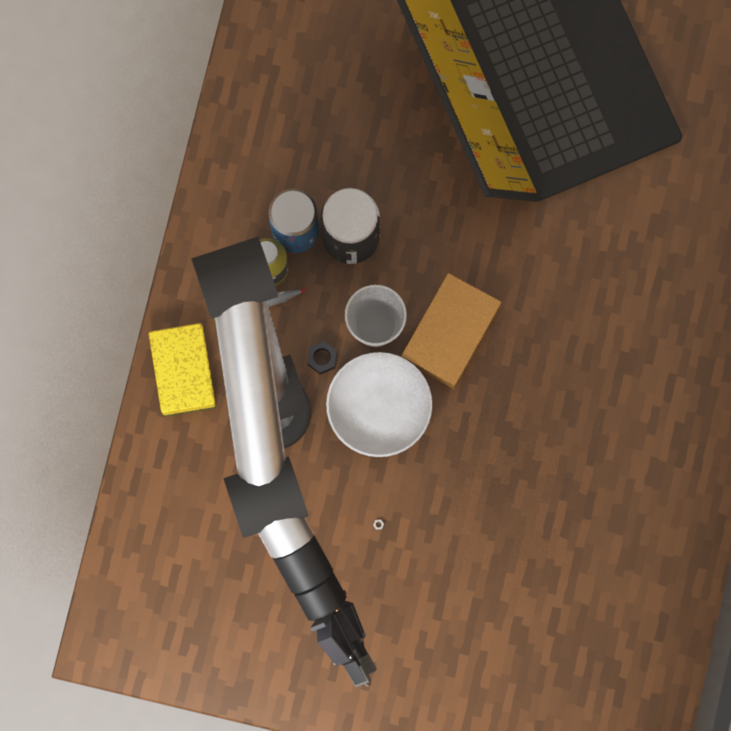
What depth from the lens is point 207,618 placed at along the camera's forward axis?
404.6 cm

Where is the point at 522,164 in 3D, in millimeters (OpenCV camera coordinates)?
(218, -280, 4123)

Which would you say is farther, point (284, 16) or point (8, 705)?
point (8, 705)

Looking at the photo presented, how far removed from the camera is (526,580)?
4.053 metres

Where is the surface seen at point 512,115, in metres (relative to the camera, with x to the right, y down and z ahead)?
(0.206, -0.350, 4.150)

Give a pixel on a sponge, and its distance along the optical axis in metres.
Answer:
(182, 369), 4.069 metres

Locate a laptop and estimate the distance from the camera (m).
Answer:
(542, 90), 4.155 m

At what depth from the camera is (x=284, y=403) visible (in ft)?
12.725

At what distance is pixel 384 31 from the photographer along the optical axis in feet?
13.724

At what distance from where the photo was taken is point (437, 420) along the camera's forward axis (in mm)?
4090

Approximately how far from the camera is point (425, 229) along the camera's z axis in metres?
4.135

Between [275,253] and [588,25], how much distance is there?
567 millimetres

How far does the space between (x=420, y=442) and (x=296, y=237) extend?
0.332 metres

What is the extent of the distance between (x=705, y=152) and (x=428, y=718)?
2.886 ft

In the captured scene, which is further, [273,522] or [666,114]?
[666,114]

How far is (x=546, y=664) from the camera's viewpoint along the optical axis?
158.80 inches

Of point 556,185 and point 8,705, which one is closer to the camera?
point 556,185

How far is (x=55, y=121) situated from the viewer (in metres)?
4.863

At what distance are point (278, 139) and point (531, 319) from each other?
17.22 inches
